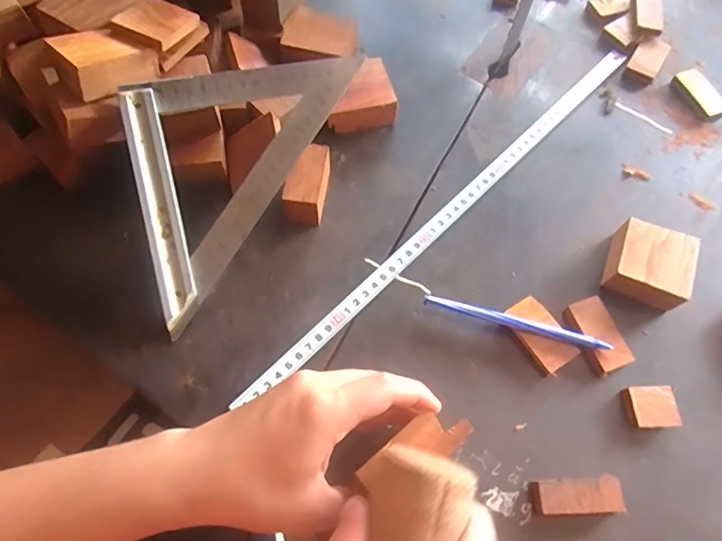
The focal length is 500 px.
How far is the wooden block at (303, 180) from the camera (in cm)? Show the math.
Opposite edges: (314, 143), (298, 224)
Actual span ≈ 6.6 cm
Span in the image = √((314 - 298)² + (224 - 143)²) = 83 px
Distance = focal length · actual span / span in the image = 500 · 6.6 / 83 = 39.8 cm
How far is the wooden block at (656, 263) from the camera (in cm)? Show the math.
Opposite edges: (608, 251), (695, 278)
Actual span ≈ 7.1 cm
Span in the image = √((695 - 608)² + (278 - 251)²) = 91 px
Distance = focal length · actual span / span in the image = 500 · 7.1 / 91 = 39.0 cm
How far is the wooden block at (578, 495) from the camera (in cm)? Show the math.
Opposite edges: (531, 500), (622, 492)
Actual span ≈ 6.0 cm
Span in the image = √((622 - 531)² + (500 - 492)²) = 91 px
Distance = focal length · actual span / span in the image = 500 · 6.0 / 91 = 33.0 cm
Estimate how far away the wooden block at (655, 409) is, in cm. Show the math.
Opposite edges: (624, 406), (677, 406)
Actual span ≈ 3.7 cm
Span in the image = 677 - 624 = 53 px
Distance = focal length · actual span / span in the image = 500 · 3.7 / 53 = 34.9 cm
